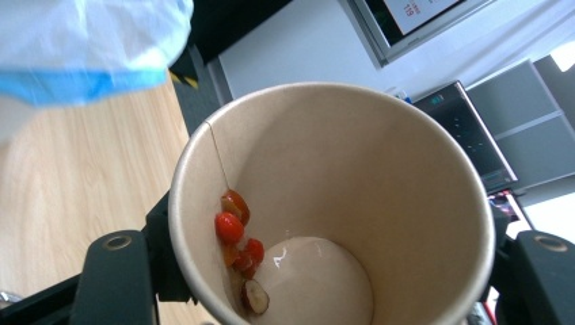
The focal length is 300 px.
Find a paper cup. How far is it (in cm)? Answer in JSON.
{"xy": [332, 203], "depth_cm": 14.0}
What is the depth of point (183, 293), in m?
0.075
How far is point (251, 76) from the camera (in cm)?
175.2
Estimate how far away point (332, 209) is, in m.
0.143
